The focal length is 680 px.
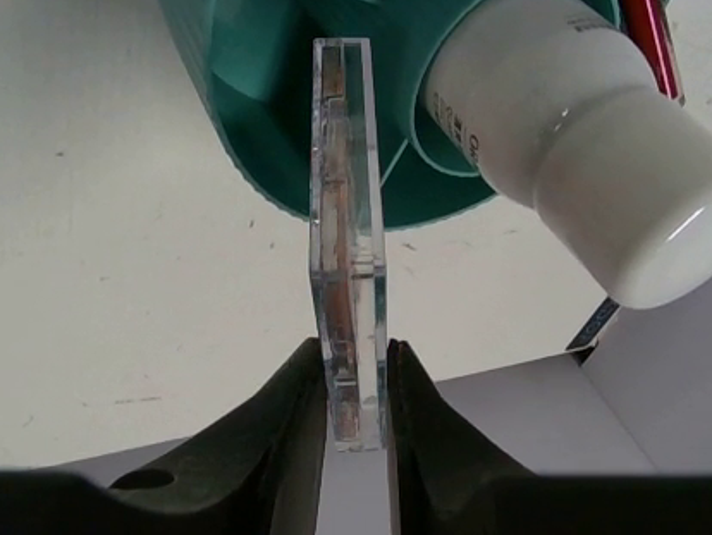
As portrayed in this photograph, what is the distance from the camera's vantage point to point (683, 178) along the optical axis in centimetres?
11.7

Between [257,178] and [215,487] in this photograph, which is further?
[257,178]

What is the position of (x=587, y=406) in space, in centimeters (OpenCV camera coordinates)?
(23.3, 14.1, 66.8)

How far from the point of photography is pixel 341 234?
0.110 m

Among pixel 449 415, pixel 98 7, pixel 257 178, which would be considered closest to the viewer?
pixel 449 415

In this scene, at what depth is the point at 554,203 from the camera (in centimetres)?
13.4

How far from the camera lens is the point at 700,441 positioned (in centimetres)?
59.8

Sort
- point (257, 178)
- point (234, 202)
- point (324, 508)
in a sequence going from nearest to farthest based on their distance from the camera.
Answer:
1. point (257, 178)
2. point (234, 202)
3. point (324, 508)

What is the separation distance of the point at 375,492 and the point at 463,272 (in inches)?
7.44

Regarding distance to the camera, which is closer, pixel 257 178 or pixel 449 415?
pixel 449 415

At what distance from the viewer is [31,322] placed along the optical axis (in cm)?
32.8

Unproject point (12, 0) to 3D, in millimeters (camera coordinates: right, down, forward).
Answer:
(-111, -86, 222)

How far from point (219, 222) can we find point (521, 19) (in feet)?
0.713

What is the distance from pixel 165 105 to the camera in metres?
0.273

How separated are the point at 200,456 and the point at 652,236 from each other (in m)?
0.086

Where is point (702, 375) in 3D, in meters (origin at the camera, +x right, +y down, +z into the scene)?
(0.312, 0.098, 0.591)

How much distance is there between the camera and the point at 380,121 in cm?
20.3

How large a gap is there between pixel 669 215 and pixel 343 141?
60 millimetres

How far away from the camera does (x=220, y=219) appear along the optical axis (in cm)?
33.1

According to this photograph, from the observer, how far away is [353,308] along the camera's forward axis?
11.3cm

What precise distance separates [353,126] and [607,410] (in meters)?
0.631

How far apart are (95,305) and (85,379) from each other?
0.061 m

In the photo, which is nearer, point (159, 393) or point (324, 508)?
point (159, 393)
